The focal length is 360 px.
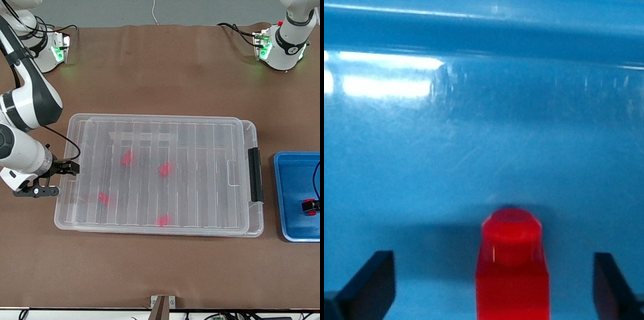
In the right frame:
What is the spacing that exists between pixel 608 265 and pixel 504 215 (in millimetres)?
51

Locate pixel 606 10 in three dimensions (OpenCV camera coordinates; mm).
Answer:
(45, -55, 126)

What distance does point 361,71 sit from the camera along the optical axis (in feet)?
0.547

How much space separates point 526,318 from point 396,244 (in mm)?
73

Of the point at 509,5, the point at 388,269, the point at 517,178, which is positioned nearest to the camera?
the point at 509,5

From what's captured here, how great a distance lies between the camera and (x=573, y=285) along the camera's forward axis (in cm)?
18.4

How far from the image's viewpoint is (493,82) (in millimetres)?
164

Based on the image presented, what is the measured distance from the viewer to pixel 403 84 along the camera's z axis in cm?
16.7

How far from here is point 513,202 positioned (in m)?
0.176

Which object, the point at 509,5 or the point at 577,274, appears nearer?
the point at 509,5

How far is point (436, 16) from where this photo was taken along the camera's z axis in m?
0.131

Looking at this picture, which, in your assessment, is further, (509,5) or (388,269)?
(388,269)

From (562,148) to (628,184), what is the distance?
0.037 m

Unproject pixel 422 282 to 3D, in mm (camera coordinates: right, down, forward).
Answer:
(-30, 61, 188)

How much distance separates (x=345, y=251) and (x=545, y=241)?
0.099 meters

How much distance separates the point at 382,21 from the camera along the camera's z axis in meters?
0.137

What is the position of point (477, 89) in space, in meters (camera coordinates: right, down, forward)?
(-0.003, -0.033, 0.165)

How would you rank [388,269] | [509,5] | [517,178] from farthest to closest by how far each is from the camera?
1. [517,178]
2. [388,269]
3. [509,5]

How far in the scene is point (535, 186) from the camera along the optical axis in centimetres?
17.4

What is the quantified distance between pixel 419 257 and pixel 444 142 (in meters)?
0.060

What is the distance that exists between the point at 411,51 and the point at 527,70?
5.3 cm

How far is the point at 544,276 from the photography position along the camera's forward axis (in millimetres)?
146

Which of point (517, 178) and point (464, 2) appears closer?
point (464, 2)
